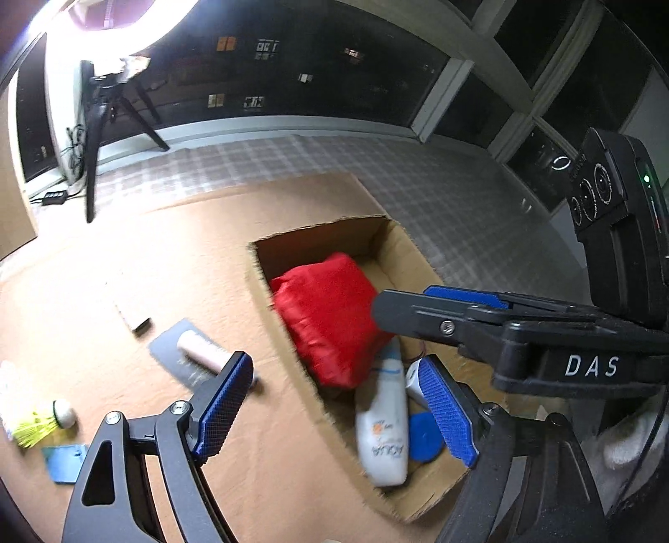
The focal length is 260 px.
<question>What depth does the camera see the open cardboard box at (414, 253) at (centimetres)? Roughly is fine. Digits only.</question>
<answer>27</answer>
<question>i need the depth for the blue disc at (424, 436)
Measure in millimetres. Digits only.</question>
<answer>201</answer>
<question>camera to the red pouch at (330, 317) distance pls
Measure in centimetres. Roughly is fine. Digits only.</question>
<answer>19</answer>
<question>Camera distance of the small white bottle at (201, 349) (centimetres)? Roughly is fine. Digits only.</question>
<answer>19</answer>
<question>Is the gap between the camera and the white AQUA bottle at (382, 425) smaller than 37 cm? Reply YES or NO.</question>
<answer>YES</answer>
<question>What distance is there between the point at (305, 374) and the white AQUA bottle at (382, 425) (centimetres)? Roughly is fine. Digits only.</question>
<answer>8</answer>
